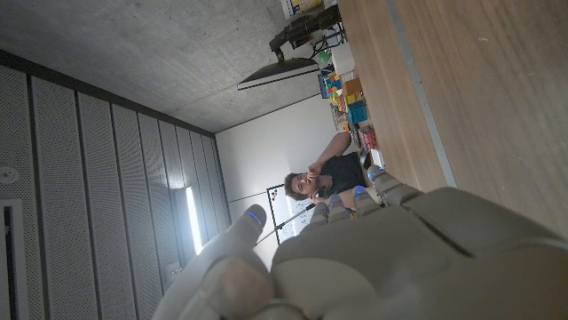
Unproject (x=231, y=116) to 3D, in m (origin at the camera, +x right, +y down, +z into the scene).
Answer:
(-0.633, -0.582, 2.314)

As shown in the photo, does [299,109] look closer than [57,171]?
No

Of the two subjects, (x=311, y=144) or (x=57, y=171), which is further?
(x=311, y=144)

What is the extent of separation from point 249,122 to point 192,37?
4.408 feet

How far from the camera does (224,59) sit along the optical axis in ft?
4.76

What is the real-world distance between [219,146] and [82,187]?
59.75 inches

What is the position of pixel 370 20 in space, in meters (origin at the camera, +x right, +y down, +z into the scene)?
(0.152, -0.244, 0.350)

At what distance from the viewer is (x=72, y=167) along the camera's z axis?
1.15 meters

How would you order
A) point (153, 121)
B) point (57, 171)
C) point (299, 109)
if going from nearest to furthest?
1. point (57, 171)
2. point (153, 121)
3. point (299, 109)

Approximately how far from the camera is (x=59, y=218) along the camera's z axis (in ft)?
3.43

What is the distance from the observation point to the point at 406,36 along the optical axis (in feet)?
0.82

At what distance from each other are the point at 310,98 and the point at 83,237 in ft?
7.31

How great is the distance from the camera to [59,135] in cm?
112.8

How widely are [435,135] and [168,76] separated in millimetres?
1725

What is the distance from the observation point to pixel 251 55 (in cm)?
149.2

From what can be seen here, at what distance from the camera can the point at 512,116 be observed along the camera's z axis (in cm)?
14.0

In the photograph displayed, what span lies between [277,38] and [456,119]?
988mm

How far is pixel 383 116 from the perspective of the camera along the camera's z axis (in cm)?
41.5

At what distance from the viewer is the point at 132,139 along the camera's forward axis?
1.55m

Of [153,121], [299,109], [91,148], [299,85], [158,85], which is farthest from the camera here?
[299,109]

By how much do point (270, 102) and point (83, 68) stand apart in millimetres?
1522

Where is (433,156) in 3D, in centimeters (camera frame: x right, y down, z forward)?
(19.6, -1.7, 25.9)
